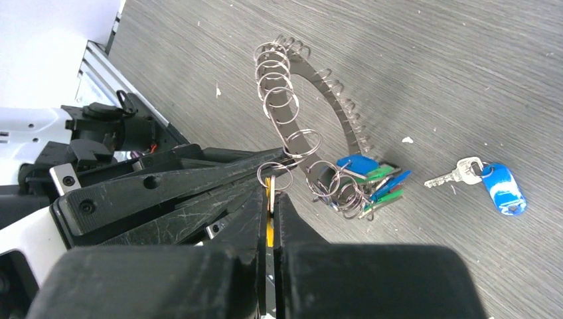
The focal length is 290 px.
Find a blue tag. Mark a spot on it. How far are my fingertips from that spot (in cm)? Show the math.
Where the fingertips would meet: pixel (272, 198), depth ≈ 14.9 cm
Blue tag: pixel (505, 193), depth ≈ 25.4 cm
Ahead = object depth - fingertip depth = 25.4 - 14.9 = 10.5 cm
Right of the fingertips ≈ 20.6 cm
Down from the fingertips ≈ 0.9 cm
Total distance = √(ahead² + right² + down²) = √(10.5² + 20.6² + 0.9²) = 23.1 cm
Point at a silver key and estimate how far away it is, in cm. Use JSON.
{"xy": [464, 174], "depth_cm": 27.3}
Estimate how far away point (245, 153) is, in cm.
19.2
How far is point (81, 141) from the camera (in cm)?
27.9
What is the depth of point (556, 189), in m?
0.240
